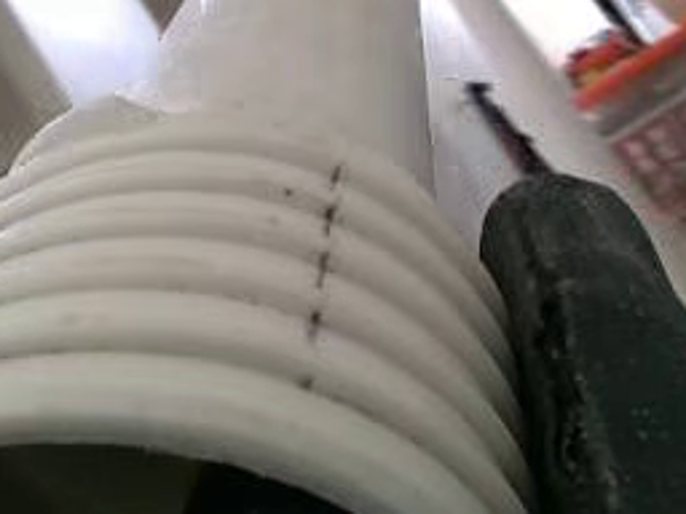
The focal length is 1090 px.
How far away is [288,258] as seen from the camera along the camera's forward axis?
6.6cm

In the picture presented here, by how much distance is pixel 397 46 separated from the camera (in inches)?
4.58

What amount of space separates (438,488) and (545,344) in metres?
0.015

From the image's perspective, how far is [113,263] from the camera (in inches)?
2.55

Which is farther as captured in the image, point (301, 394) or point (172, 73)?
point (172, 73)

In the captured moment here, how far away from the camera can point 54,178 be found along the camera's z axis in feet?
0.244

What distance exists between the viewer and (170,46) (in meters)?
0.110

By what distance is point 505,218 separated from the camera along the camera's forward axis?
0.287 feet

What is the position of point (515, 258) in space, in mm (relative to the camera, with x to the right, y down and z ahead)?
(13, 0, 80)

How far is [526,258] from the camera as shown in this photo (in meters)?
0.079

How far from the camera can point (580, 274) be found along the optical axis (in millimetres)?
75

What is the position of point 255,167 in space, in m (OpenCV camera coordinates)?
(-0.006, -0.006, 0.072)

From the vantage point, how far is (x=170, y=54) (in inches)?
4.20

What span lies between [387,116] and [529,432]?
0.041m

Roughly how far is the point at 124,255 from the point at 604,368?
30 millimetres

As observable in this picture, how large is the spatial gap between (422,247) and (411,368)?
1.1 cm

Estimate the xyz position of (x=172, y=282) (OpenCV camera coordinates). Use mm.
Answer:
(-10, 1, 64)

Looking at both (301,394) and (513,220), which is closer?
(301,394)
